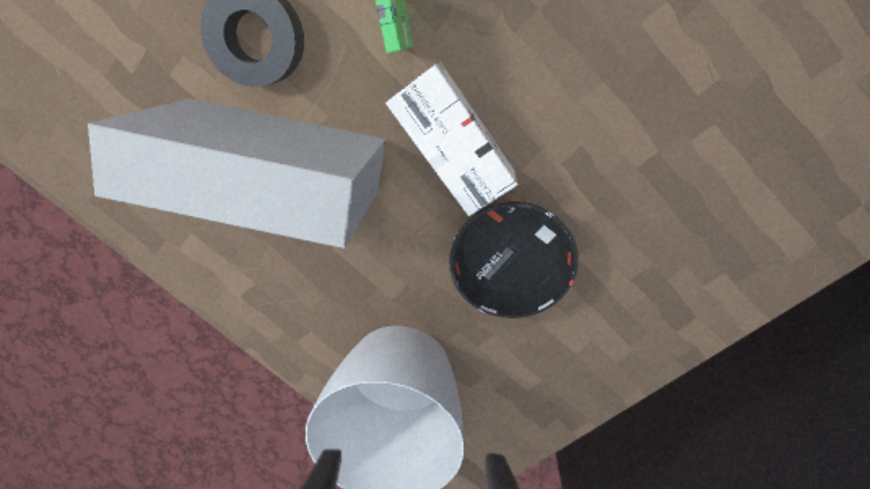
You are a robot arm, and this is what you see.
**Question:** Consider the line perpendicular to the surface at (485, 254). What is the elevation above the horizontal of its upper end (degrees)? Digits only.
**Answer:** 90

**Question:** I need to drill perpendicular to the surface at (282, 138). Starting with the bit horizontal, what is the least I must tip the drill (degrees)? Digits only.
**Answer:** 0

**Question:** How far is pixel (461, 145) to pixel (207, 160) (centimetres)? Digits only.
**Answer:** 14.8

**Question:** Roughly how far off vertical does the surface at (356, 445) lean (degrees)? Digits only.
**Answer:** 8

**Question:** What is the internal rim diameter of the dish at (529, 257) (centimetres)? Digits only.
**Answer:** 8.9

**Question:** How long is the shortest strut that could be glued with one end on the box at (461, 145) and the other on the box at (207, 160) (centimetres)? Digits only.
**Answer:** 2.5

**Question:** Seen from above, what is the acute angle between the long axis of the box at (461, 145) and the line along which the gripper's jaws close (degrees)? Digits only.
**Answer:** 51

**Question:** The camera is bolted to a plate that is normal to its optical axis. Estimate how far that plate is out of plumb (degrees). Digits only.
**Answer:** 65

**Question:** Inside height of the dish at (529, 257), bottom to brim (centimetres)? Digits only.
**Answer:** 2.2

